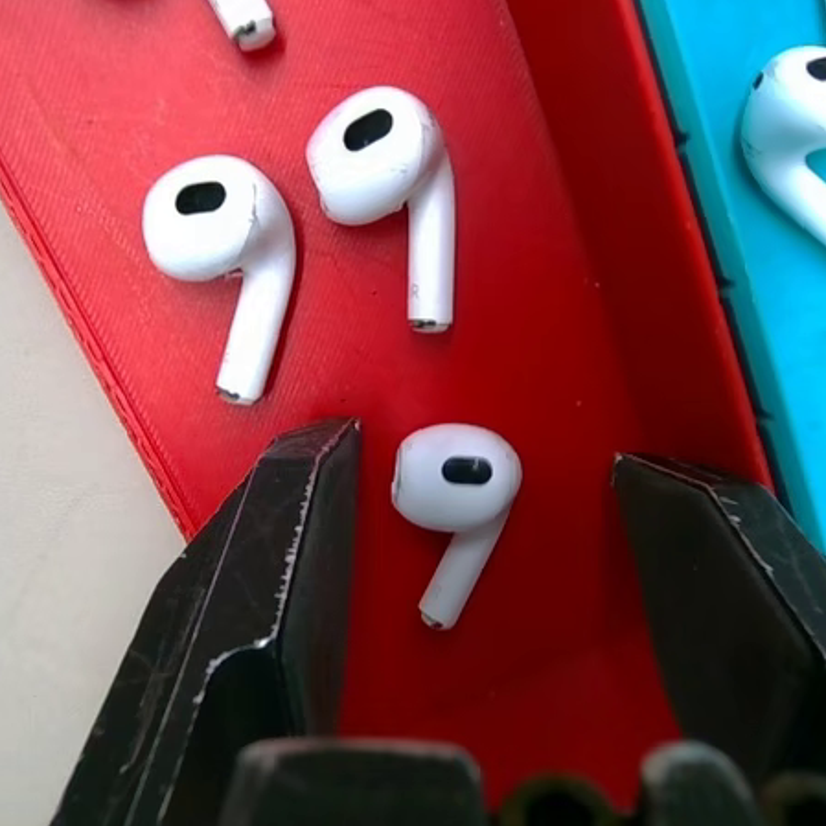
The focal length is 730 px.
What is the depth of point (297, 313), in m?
0.100
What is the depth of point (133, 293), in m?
0.096
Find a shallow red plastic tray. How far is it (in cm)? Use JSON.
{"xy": [67, 219], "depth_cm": 9.4}
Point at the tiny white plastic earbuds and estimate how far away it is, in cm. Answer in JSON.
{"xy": [455, 504], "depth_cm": 9.9}
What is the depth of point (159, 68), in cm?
9.2
